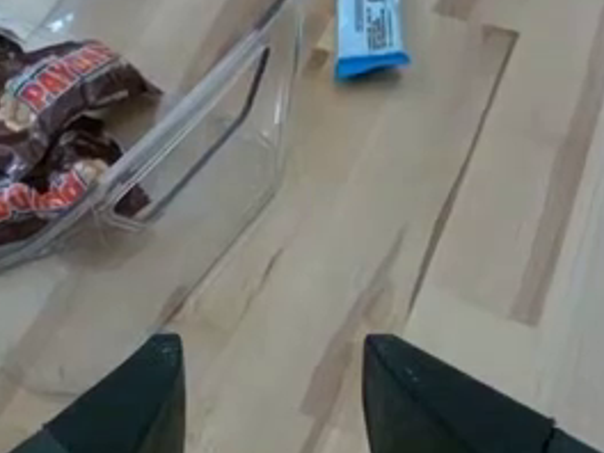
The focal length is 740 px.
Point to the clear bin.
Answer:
(159, 161)

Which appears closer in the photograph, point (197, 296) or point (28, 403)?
point (28, 403)

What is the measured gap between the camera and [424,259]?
29.6 cm

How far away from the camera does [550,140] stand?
0.331 metres

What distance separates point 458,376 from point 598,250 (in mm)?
226

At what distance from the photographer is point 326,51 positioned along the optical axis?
36.6 cm

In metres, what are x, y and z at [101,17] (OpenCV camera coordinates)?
(-0.107, -0.111, 0.385)

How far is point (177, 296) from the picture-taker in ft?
0.939

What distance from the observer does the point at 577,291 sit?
11.33 inches

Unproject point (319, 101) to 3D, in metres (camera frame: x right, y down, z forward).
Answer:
(0.007, -0.057, 0.346)

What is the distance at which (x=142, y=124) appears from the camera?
33.8 centimetres

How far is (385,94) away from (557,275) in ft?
0.368

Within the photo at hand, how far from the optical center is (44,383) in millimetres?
264

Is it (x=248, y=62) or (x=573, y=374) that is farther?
(x=573, y=374)

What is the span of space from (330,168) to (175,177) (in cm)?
6.7

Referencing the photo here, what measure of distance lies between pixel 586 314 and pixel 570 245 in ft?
0.099

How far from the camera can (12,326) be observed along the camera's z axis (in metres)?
0.278

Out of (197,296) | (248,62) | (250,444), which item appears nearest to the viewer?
(248,62)
